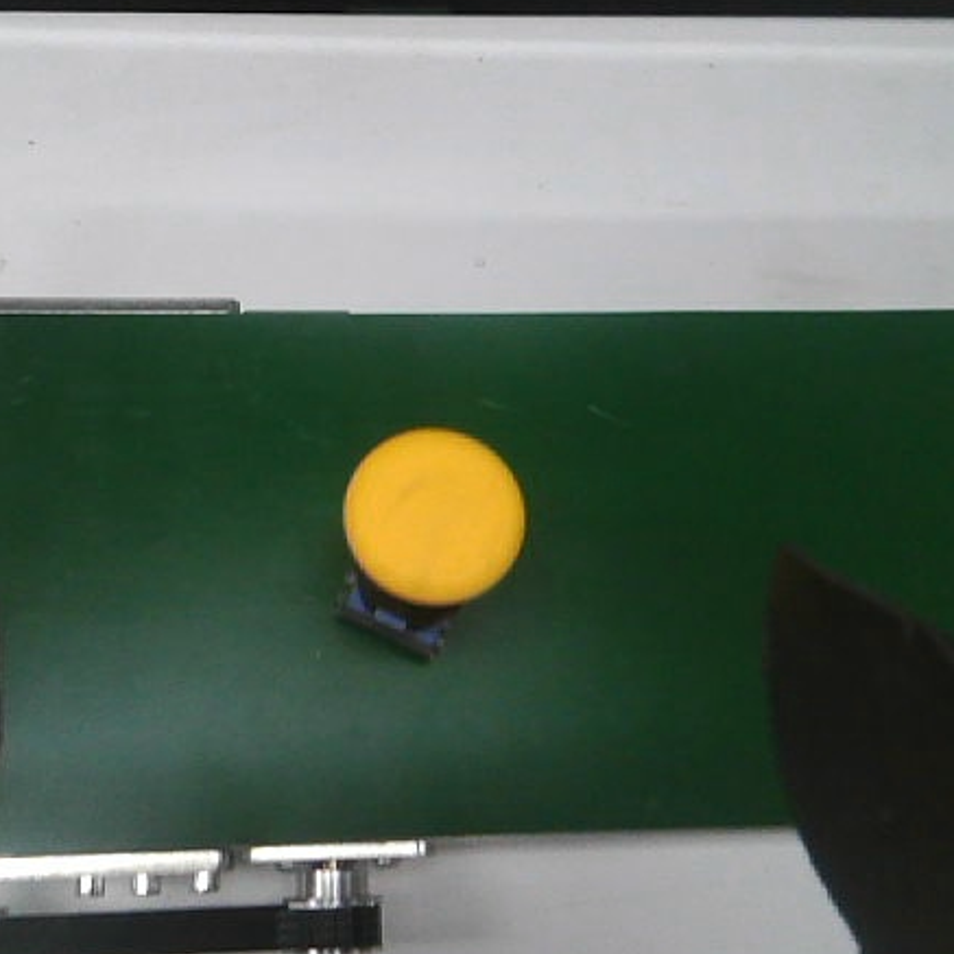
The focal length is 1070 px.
Query: I need to line up with the yellow button. How far sideways? Report lengths in cm.
Result: right: 1.4 cm
Query: What is the projected distance from the fingertips to the yellow button along the approach direction? Report lengths in cm.
Result: roughly 11.7 cm
